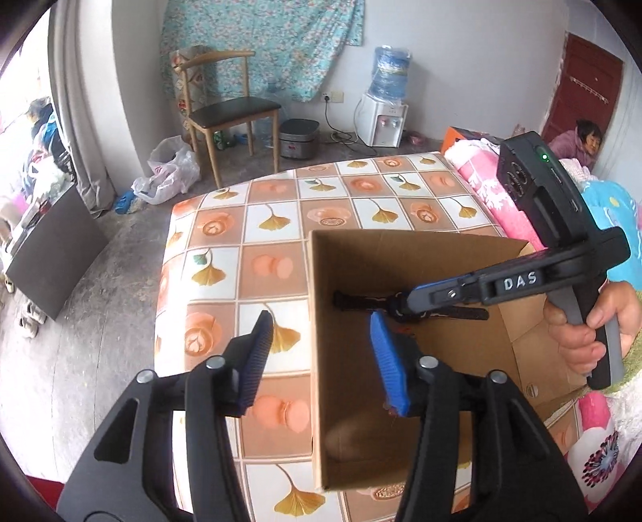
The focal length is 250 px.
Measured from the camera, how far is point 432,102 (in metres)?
1.706

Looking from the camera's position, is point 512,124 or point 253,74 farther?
point 512,124

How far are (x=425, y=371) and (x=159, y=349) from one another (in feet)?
1.147

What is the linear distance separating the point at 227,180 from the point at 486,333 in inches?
55.93

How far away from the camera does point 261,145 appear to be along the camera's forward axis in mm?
1603

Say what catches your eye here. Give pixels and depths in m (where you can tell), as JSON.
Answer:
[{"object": "rice cooker", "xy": [299, 136], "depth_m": 1.346}, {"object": "cardboard box", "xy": [316, 341]}, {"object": "floral sheet", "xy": [257, 43]}, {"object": "wooden chair", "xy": [228, 117], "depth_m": 0.949}, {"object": "water dispenser", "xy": [382, 120]}, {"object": "table", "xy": [280, 224], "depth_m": 0.417}]

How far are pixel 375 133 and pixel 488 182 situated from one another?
133.9 cm

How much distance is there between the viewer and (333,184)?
0.513 m

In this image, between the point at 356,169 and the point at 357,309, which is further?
the point at 356,169

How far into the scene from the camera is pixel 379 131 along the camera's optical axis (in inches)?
65.50

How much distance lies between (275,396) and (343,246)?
18.6 centimetres

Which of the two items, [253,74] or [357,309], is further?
[253,74]

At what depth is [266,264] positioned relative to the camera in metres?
0.360

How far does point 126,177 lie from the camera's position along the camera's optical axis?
44.54 inches

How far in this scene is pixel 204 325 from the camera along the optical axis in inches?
11.36

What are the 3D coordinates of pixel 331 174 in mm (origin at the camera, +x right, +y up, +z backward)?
(21, 186, -545)

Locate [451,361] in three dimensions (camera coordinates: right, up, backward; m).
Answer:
(0.171, -0.141, -0.274)

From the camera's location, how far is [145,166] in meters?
1.146
